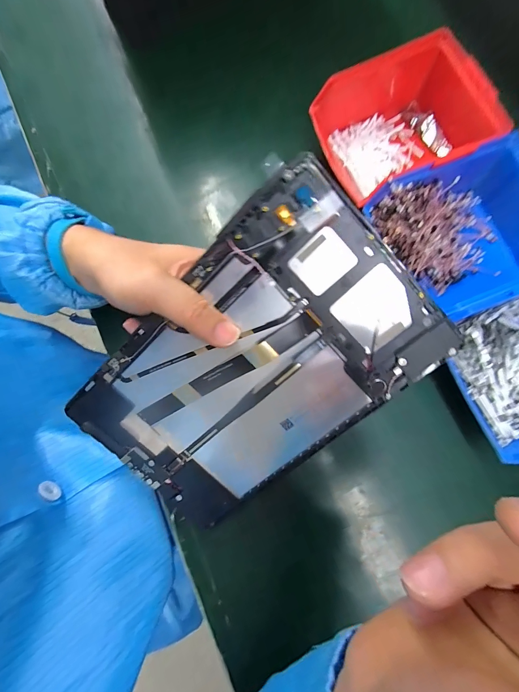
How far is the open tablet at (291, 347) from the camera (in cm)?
22.0
